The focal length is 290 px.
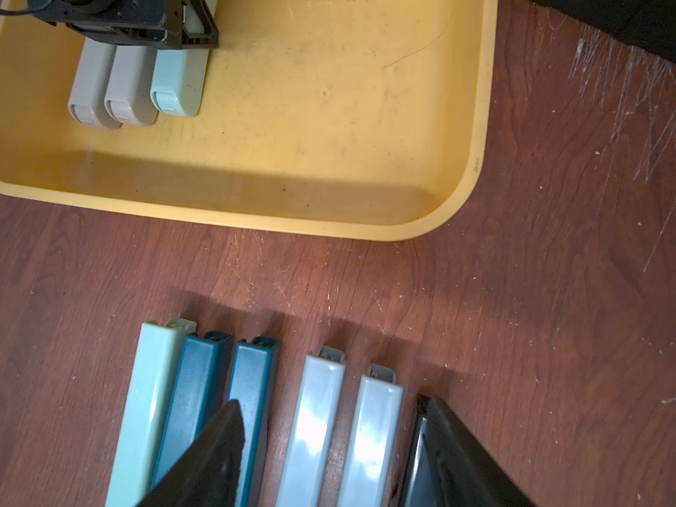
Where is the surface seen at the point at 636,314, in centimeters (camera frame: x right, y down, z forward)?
(20.7, 4.0, 20.1)

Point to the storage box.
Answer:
[227,210]

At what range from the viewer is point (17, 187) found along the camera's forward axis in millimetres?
192

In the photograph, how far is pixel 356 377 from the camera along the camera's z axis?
22.0 cm

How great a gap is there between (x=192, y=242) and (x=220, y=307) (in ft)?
0.19

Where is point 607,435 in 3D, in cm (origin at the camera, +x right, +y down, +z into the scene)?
(18.0, 11.3, 19.4)

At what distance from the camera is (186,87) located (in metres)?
0.24

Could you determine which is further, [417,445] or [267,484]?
[267,484]

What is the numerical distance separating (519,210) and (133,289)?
1.041 feet

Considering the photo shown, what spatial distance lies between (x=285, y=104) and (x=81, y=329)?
0.25 metres

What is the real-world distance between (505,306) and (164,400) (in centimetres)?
25.2

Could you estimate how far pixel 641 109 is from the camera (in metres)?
0.22

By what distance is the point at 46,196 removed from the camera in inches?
7.40

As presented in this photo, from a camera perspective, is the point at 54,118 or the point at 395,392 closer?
the point at 395,392

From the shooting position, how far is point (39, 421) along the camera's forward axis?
24.3 cm

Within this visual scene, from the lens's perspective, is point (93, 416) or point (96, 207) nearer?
point (96, 207)

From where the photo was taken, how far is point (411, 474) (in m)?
0.17

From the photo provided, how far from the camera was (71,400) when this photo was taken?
242mm
